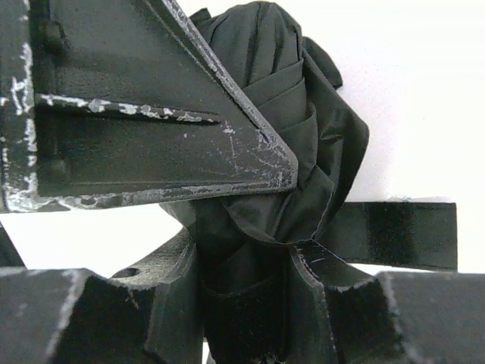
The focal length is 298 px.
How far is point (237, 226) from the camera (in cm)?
10.1
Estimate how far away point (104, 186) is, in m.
0.070
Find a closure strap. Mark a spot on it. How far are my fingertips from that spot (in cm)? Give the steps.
Where the fingertips would meet: pixel (243, 217), depth ≈ 14.9 cm
Closure strap: pixel (394, 236), depth ≈ 13.5 cm
Ahead = object depth - fingertip depth = 13.5 - 14.9 = -1.4 cm
Right of the fingertips ≈ 6.9 cm
Down from the fingertips ≈ 0.7 cm
Straight-line distance = √(ahead² + right² + down²) = √((-1.4)² + 6.9² + 0.7²) = 7.1 cm
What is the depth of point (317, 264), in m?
0.082
